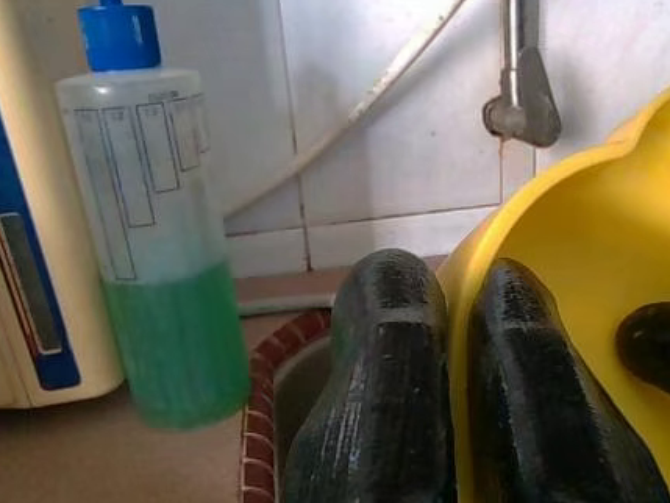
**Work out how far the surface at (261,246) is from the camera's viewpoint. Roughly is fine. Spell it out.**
four hundred ninety-six millimetres

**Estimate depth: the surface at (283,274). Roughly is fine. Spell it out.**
five hundred five millimetres

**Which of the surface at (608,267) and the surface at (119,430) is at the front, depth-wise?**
the surface at (608,267)

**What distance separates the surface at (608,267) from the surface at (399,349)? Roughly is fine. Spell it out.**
one hundred four millimetres

